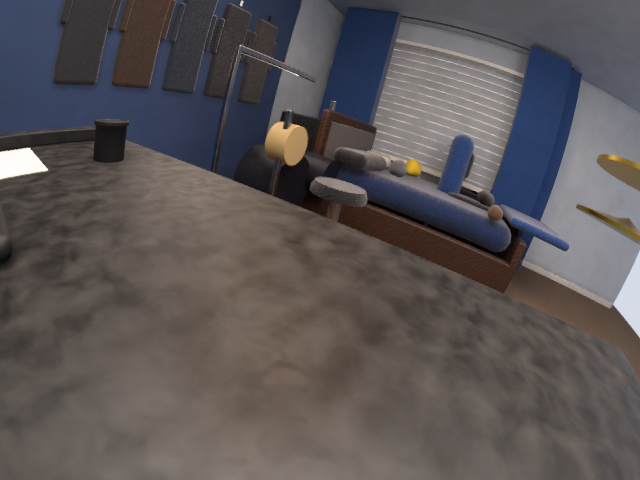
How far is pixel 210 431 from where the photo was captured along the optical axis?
0.435ft

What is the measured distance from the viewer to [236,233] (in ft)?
1.222

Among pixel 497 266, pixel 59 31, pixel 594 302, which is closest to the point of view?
pixel 59 31

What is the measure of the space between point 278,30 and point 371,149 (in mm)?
1994

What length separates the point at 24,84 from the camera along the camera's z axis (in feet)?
3.236

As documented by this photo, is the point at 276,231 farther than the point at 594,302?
No

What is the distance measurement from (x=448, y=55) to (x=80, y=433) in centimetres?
439.3

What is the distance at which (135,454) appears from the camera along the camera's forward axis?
10.3 centimetres

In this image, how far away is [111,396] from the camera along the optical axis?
127 millimetres

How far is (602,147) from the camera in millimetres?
2530

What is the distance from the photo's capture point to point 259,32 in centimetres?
247.3

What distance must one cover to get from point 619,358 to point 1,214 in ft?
2.827

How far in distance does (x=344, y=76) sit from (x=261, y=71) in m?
1.352

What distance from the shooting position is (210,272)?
277mm

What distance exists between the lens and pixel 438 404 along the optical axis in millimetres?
187

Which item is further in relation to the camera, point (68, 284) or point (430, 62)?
point (430, 62)

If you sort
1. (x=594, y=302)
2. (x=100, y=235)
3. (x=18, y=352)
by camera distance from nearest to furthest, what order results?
1. (x=18, y=352)
2. (x=100, y=235)
3. (x=594, y=302)

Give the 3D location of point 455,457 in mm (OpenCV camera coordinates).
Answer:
(87, 140, 143)

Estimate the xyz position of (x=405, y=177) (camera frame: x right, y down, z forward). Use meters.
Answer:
(0.908, -0.664, 3.047)

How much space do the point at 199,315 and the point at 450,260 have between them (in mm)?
2387

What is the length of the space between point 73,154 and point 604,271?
5146mm

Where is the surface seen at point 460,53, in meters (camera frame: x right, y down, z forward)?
(1.808, -2.399, 3.040)

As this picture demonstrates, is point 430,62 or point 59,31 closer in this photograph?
point 59,31
